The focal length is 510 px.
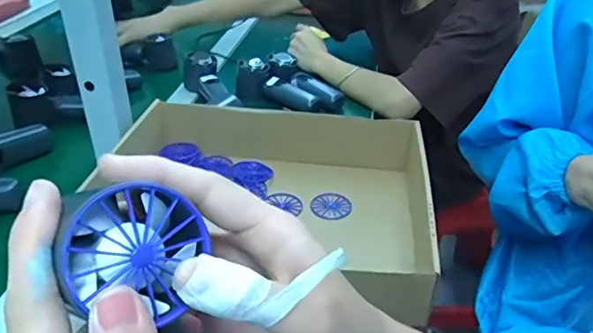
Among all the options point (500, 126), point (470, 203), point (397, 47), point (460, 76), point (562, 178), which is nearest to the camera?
point (562, 178)

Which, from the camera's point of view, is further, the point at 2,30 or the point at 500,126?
the point at 2,30

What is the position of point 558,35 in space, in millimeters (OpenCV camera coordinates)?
(293, -146, 559)

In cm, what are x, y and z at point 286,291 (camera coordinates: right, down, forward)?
(-0.4, 4.7, 18.6)

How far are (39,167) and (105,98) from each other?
0.583 ft

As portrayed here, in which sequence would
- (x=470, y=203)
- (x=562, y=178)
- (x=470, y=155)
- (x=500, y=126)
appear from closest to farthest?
1. (x=562, y=178)
2. (x=500, y=126)
3. (x=470, y=155)
4. (x=470, y=203)

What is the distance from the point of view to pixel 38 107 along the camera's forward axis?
2.541ft

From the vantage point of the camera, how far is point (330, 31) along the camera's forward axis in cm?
109.5

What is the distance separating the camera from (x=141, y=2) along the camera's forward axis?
1.390 metres

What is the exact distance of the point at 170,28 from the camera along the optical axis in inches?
39.76

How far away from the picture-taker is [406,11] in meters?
0.941

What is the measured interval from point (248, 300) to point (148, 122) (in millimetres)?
559

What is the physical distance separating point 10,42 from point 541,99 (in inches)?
33.39

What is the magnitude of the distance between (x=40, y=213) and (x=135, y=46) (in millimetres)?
857

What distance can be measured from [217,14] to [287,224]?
0.883 meters

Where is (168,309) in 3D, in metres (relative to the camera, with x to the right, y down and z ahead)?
(-0.048, 0.054, 0.191)

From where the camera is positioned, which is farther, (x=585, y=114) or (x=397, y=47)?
(x=397, y=47)

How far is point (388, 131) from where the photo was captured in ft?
2.175

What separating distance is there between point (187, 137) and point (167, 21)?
1.247 ft

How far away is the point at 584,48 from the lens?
541 millimetres

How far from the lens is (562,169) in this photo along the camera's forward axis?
0.549 m

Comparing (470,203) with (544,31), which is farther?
(470,203)

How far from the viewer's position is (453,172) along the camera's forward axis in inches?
43.18
